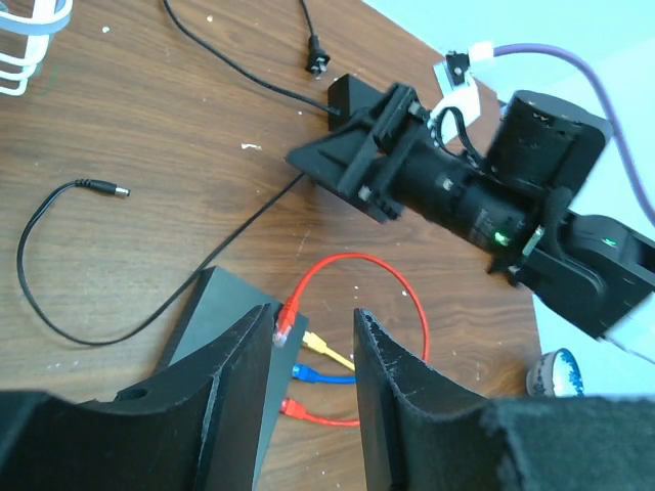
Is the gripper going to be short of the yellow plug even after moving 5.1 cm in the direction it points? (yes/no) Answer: Yes.
